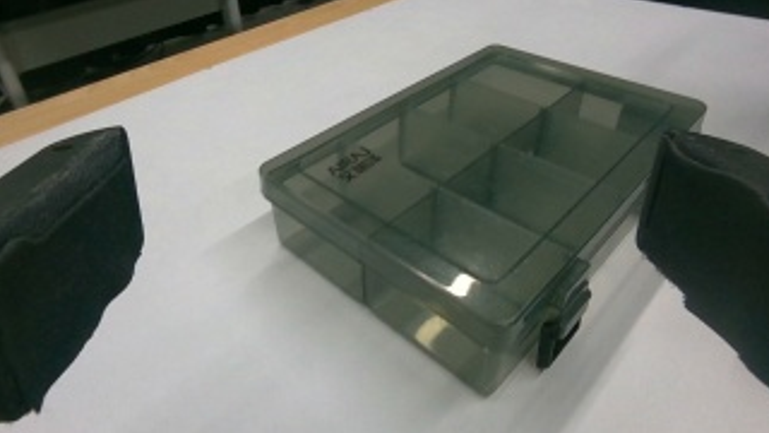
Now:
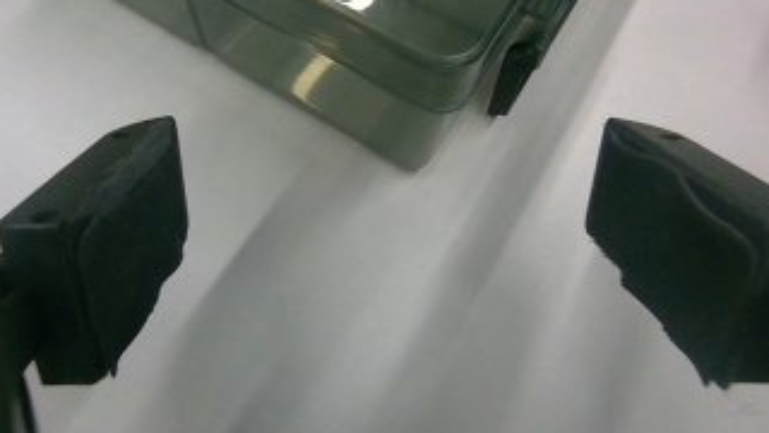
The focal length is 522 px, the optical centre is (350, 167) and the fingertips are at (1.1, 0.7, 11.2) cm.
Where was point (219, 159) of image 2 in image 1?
[365, 371]
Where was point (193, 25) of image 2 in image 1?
[362, 289]
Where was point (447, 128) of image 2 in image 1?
[508, 369]
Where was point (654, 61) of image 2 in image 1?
[661, 348]
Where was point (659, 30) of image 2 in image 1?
[664, 327]
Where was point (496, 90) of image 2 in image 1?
[539, 350]
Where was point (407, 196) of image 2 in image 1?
[480, 412]
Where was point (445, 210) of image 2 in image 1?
[505, 426]
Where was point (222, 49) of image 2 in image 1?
[374, 305]
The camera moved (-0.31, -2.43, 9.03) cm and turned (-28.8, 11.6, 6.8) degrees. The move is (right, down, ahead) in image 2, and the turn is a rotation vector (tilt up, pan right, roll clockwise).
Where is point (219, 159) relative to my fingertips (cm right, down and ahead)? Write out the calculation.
Match in image 1: (365, 371)
Lens distortion: small
With the camera's turn undone = (365, 371) rotated by (28.8, -11.6, -6.8) degrees = (266, 102)
Disparity in y = 102 - 159 = -57 px
Pixels from centre = 102 - 167 = -65 px
Depth = (focal length * move down - pixels from centre * move ahead) / disparity = (522 * (-2.43) - (-65) * 9.03) / (-57) = (-1268.46 - (-586.95)) / (-57) = -681.51 / (-57) = 12.0 cm
Right of the camera = (x - centre x) * depth / focal length = (219 - 350) * 12.0 / 522 = -3.0 cm
Down from the camera = (y - centre y) * depth / focal length = (159 - 167) * 12.0 / 522 = -0.2 cm
From the fingertips = (right, down, depth) - fingertips = (-3.0, -0.2, 12.0) - (1.1, 0.7, 11.2) = (-4.1, -0.9, 0.8) cm
Between the fingers? maybe
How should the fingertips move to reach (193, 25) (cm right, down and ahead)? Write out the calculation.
Match in image 1: (362, 289)
Lens distortion: small
With the camera's turn undone = (362, 289) rotated by (28.8, -11.6, -6.8) degrees = (251, 25)
Disparity in x = 251 - 193 = 58 px
Pixels from centre = 251 - 350 = -99 px
Depth = (focal length * move right - pixels from centre * move ahead) / disparity = (522 * (-0.31) - (-99) * 9.03) / 58 = (-161.82 - (-893.97)) / 58 = 732.15 / 58 = 12.6 cm
Right of the camera = (x - centre x) * depth / focal length = (193 - 350) * 12.6 / 522 = -3.8 cm
Down from the camera = (y - centre y) * depth / focal length = (25 - 167) * 12.6 / 522 = -3.4 cm
From the fingertips = (right, down, depth) - fingertips = (-3.8, -3.4, 12.6) - (1.1, 0.7, 11.2) = (-4.9, -4.1, 1.4) cm
Between the fingers? no
